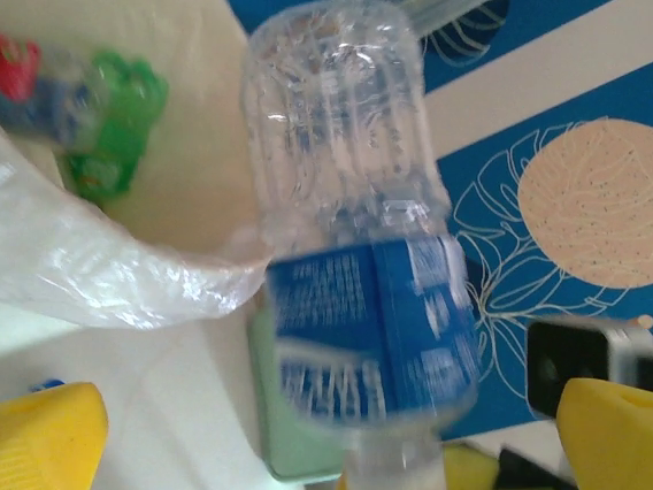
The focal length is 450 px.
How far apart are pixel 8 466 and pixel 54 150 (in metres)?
0.321

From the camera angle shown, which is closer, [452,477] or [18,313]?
[452,477]

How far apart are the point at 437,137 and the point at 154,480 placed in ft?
2.025

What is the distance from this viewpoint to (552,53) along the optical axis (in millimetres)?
673

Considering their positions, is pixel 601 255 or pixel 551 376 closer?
pixel 551 376

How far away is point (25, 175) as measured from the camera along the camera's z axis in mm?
140

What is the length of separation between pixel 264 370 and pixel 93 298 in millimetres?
532

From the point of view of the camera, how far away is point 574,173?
2.132ft

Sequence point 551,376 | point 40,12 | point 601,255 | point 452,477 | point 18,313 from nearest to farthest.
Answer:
point 452,477 → point 551,376 → point 18,313 → point 40,12 → point 601,255

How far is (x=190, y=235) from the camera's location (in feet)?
1.152

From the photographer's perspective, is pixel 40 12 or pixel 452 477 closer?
pixel 452 477

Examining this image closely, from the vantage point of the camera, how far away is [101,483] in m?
0.427

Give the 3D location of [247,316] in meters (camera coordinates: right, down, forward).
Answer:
(-0.128, 0.117, 0.738)

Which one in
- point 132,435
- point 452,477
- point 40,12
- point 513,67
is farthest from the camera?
point 513,67

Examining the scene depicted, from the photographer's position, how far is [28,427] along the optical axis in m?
0.073

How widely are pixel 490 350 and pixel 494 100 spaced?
1.259ft

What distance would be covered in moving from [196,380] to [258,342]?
0.136m

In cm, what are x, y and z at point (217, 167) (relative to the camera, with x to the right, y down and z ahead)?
(-8.8, -6.3, 36.2)

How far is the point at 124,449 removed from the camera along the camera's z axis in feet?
1.514

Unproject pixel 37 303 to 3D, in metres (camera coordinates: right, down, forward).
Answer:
(-0.110, 0.022, 0.170)

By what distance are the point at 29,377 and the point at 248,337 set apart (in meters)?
0.345

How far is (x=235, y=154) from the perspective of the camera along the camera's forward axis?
0.359 meters

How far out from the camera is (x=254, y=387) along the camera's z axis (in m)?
0.685
